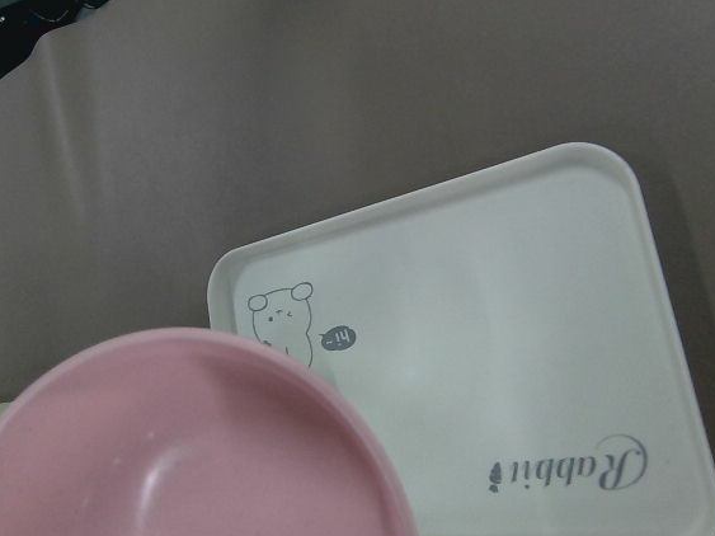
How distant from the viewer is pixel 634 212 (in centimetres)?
30.8

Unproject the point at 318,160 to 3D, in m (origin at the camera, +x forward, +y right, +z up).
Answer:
(0.420, -0.028, 0.077)

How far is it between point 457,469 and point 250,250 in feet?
0.696

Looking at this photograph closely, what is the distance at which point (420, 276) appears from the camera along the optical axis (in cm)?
37.1

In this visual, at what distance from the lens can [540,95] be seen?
34.2 centimetres

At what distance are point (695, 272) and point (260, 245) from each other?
0.279 m

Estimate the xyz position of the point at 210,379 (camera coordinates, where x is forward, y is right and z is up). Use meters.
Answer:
(0.190, -0.047, -0.036)

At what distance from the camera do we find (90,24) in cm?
56.8

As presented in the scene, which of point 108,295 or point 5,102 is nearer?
point 108,295

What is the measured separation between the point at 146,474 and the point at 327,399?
70 millimetres

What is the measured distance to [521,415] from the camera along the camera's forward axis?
0.333 m

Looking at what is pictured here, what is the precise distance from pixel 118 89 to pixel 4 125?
0.188 metres

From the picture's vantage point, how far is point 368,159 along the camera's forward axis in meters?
0.399

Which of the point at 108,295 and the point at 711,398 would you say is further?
the point at 108,295

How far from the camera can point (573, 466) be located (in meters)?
0.316

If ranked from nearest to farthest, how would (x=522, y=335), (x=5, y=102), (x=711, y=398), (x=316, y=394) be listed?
(x=316, y=394) → (x=711, y=398) → (x=522, y=335) → (x=5, y=102)

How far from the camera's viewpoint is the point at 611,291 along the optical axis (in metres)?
0.313

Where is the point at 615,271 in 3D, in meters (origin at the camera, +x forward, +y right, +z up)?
(0.313, 0.138, -0.002)

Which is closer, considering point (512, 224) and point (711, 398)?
point (711, 398)

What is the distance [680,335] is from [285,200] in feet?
0.888

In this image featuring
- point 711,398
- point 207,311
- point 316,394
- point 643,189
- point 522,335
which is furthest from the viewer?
point 207,311

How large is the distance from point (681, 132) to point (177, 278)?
37.5 cm

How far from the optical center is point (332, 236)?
16.06 inches
